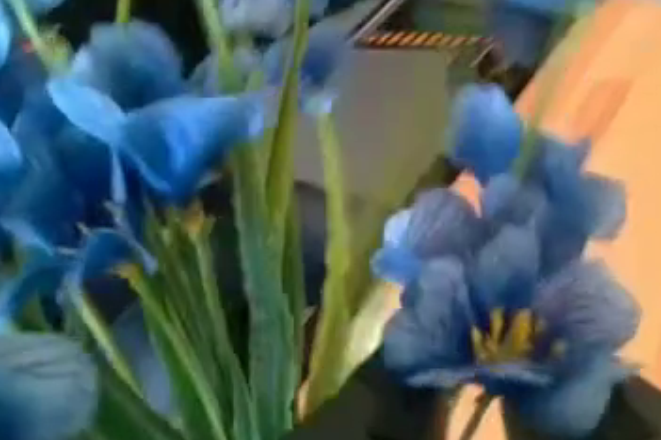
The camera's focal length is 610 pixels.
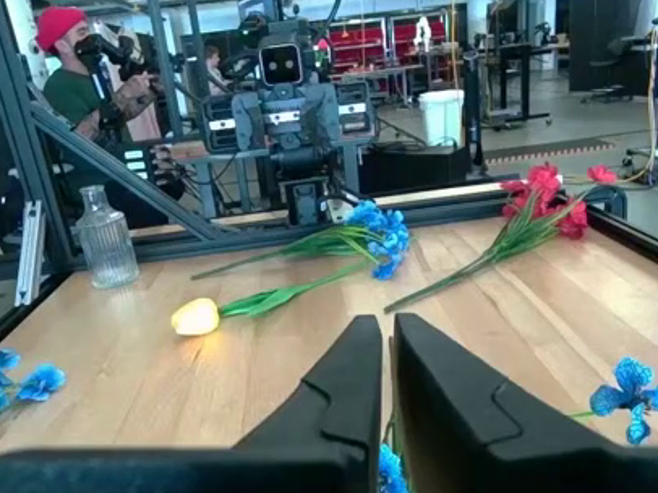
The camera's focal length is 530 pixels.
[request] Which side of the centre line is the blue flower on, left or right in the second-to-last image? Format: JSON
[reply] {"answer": "right"}
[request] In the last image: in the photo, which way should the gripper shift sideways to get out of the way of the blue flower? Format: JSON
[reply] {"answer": "right"}
